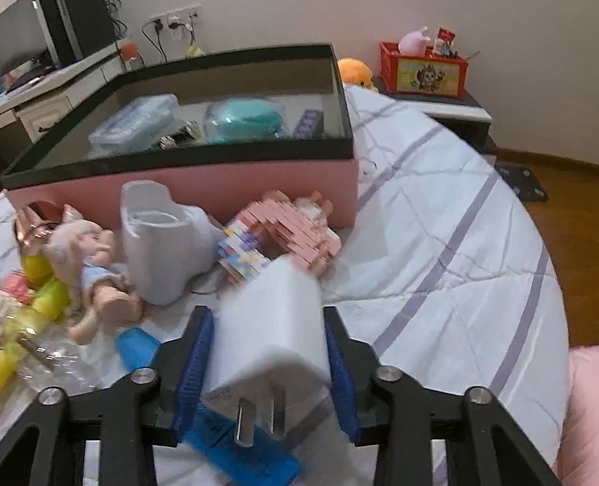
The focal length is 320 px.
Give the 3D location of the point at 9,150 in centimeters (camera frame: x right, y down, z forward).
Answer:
(-212.4, -68.7, 156.0)

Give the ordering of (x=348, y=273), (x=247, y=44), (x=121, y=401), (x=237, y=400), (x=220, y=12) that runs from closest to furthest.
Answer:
(x=121, y=401) < (x=237, y=400) < (x=348, y=273) < (x=220, y=12) < (x=247, y=44)

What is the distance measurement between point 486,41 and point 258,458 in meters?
1.61

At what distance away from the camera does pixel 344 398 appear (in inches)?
2.86

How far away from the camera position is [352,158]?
6.20 inches

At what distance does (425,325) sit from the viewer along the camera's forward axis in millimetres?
140

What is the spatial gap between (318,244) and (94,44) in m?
1.37

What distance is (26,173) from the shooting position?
171 millimetres

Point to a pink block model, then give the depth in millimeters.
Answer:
(295, 227), 156 millimeters

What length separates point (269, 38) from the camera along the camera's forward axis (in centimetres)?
113.8

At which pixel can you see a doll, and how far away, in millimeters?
(93, 263), 141 millimeters

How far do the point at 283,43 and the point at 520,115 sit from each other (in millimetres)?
1237

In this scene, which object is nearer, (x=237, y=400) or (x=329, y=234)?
(x=237, y=400)

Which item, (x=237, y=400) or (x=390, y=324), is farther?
(x=390, y=324)

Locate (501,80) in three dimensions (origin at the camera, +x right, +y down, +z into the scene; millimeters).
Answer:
(993, -755, 1157)

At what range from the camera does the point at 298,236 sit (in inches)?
6.06

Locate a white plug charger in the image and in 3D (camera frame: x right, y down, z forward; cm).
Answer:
(275, 337), at (-0.6, 2.4, 7.9)

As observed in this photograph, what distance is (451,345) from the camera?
131 mm

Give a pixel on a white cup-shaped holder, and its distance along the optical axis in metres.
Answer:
(160, 243), 0.135 metres

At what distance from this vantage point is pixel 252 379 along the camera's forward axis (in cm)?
7.7

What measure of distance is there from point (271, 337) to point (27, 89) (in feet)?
4.57
